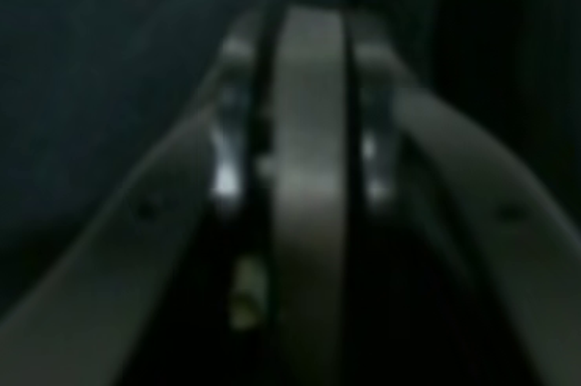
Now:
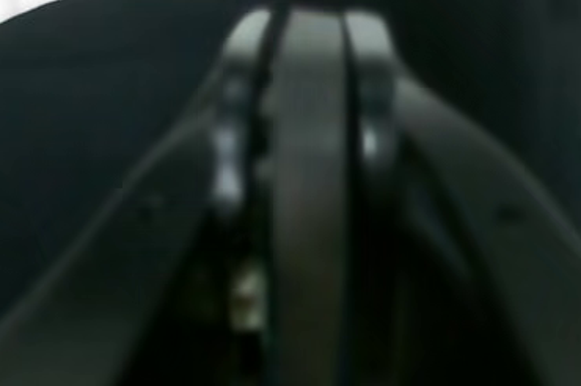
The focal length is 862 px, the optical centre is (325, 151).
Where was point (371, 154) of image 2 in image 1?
on the gripper
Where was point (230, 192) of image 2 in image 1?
on the gripper
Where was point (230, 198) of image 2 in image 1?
on the gripper
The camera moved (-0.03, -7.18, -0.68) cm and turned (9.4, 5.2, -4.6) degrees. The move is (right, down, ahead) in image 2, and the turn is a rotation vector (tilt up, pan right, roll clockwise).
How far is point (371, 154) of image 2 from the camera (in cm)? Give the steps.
In image 1: it moves with the camera, so can't triangulate
Estimated depth: about 9.8 cm
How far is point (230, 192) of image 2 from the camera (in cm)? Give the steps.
In image 1: it moves with the camera, so can't triangulate
Estimated depth: about 9.3 cm
